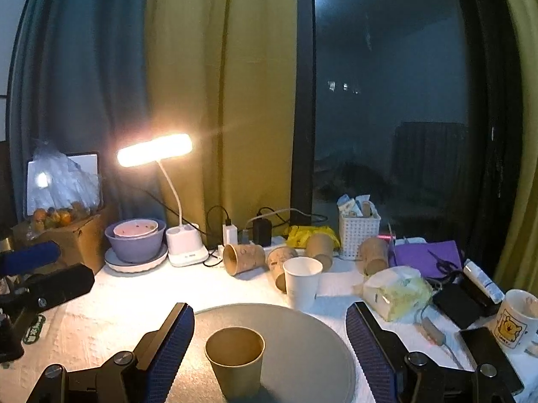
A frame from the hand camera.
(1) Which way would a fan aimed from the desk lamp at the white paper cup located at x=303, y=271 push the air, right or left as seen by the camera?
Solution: Right
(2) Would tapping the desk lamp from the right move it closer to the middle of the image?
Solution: No
